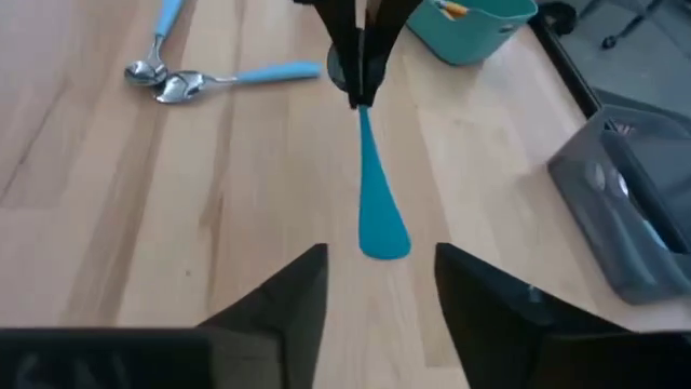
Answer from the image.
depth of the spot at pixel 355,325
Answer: The camera is 23.0 cm from the spot at pixel 355,325.
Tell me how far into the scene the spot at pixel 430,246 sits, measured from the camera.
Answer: The spot at pixel 430,246 sits about 28.6 cm away.
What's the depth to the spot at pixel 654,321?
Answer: Approximately 33.0 cm.
